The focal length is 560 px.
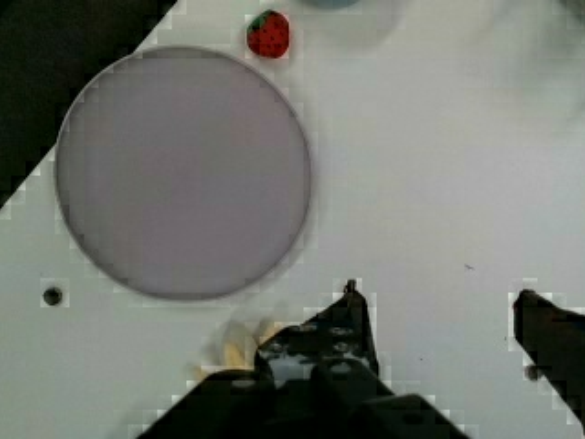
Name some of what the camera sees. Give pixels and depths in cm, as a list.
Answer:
- strawberry (267, 33): 53.0 cm
- lilac plate (183, 171): 52.7 cm

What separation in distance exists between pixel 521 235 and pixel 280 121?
0.26 meters

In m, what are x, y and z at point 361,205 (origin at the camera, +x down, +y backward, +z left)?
(-0.013, -0.542, -0.066)

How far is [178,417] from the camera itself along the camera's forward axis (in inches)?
3.75

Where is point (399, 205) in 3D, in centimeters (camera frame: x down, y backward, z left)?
(-1.3, -54.1, -10.4)

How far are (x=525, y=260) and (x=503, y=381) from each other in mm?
118

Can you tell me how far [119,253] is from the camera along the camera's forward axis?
53.1 cm

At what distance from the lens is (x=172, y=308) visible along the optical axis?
0.56m

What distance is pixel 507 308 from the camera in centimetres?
53.5

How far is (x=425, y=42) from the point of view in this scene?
21.03 inches

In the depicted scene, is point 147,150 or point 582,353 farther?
point 147,150

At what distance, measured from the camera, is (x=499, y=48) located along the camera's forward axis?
20.98 inches

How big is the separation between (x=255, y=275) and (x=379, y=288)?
0.12m

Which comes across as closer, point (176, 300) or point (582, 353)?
point (582, 353)

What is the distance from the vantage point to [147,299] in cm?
55.9

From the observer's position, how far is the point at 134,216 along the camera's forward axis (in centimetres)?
52.9

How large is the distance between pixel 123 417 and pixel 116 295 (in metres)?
0.12
